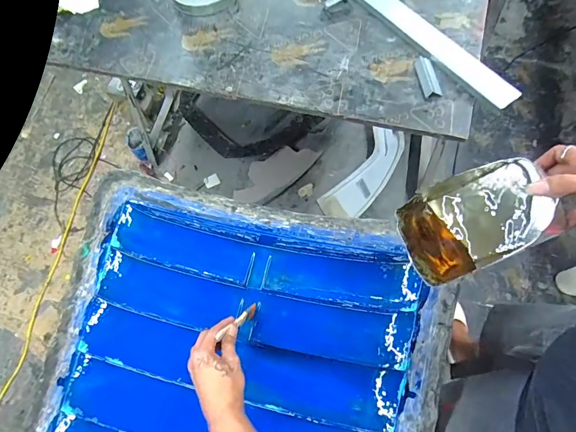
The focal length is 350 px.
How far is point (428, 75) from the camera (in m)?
0.64
